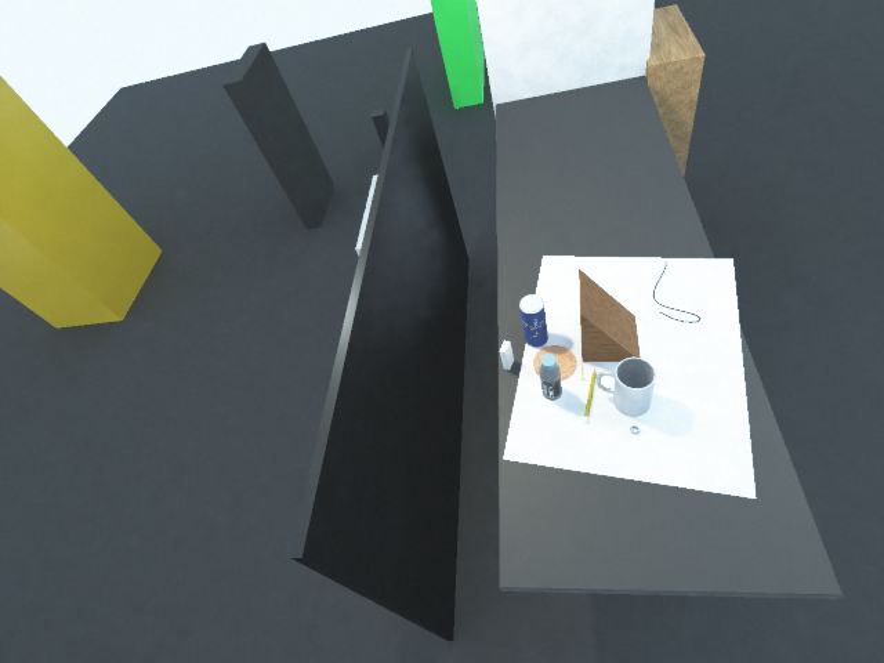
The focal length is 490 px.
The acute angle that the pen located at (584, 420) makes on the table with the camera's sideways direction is 71 degrees.
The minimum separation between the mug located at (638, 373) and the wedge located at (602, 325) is 6.1 centimetres.
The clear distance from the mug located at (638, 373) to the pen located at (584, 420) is 2.6 centimetres.
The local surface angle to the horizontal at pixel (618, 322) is 54 degrees.
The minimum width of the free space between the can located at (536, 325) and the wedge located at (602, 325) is 7.4 centimetres.
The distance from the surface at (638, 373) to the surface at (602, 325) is 11.9 centimetres.
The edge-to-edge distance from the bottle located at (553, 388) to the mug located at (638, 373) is 6.8 centimetres.
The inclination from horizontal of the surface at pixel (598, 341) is 90 degrees.
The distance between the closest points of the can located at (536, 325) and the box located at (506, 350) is 5.0 centimetres.
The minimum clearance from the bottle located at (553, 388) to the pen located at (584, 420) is 5.4 centimetres.
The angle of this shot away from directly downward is 40 degrees.
